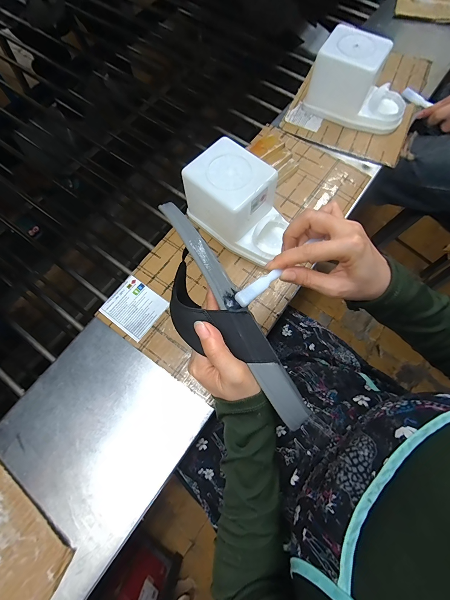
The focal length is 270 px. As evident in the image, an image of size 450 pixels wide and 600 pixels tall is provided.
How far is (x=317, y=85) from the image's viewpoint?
53.0cm

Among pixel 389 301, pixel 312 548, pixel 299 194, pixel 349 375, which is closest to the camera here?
pixel 312 548

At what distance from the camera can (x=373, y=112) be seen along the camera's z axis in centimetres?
52.2

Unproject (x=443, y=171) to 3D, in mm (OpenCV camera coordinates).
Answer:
(527, -310, 657)

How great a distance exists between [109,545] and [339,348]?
452 millimetres

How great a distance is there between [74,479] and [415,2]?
1.251 meters

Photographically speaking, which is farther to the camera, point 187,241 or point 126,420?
point 126,420

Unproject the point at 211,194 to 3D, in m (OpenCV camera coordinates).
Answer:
(-0.018, -0.144, 0.372)

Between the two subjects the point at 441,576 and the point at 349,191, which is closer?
the point at 441,576

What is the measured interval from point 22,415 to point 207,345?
13.17 inches

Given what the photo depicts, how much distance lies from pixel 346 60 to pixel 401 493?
62.8 cm

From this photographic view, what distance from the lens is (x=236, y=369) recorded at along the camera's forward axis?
9.11 inches

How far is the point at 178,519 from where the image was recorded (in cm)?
101.9

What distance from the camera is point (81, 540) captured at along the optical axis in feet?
1.104

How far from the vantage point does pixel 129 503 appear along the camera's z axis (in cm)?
34.9

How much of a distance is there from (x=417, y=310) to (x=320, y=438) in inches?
7.62

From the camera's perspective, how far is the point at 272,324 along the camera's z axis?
16.46 inches

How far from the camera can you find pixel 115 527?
34.0 cm

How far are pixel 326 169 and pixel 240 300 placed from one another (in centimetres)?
41.6

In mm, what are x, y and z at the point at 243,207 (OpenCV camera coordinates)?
(25, -125, 367)

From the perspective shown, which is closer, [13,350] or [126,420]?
[126,420]

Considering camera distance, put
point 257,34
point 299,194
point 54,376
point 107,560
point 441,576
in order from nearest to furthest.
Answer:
1. point 441,576
2. point 107,560
3. point 54,376
4. point 299,194
5. point 257,34

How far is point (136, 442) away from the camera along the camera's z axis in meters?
0.373
